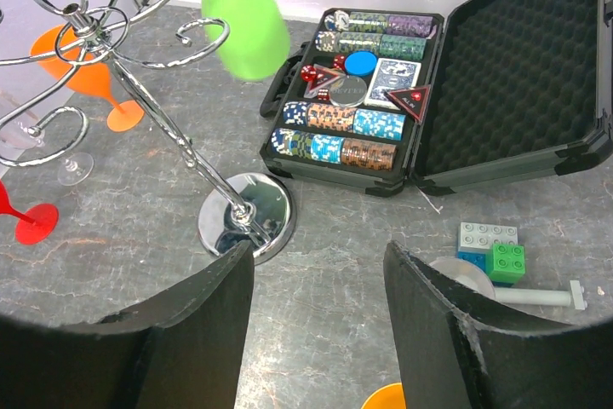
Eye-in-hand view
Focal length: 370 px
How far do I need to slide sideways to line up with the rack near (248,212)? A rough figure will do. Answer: Maybe 10 cm left.
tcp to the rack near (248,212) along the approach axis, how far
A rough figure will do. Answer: Looks like 24 cm.
